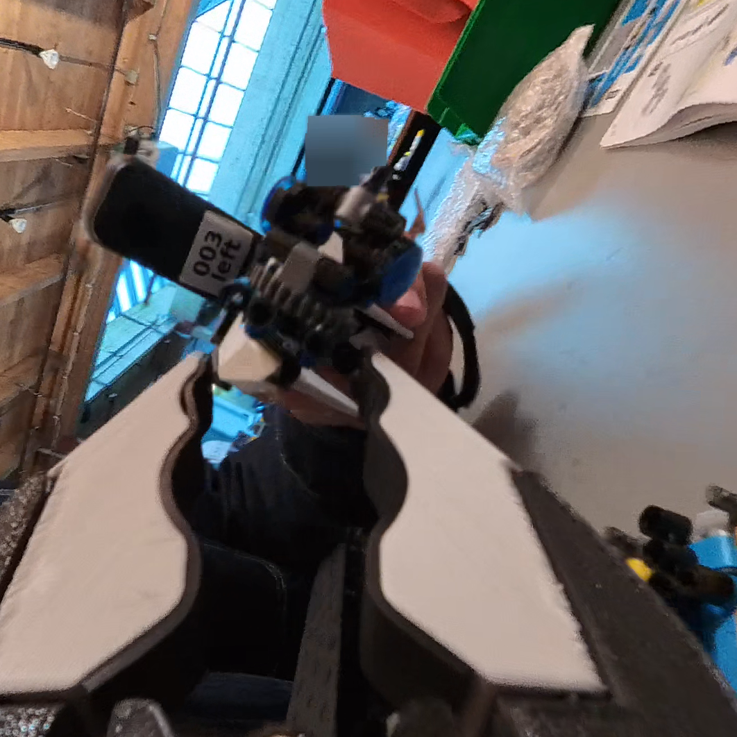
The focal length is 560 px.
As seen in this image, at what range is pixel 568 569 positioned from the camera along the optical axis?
79 millimetres

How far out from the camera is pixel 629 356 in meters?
0.233

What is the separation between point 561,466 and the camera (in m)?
0.236

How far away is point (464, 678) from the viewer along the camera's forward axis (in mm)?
63

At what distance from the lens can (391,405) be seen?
11.2 centimetres

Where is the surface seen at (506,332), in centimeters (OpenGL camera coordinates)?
(8.5, 2.0, -38.0)

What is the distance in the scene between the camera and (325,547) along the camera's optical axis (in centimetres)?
44.0

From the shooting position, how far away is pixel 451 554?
7.9 cm

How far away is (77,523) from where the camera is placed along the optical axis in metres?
0.076

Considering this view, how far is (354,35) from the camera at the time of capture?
31.34 inches
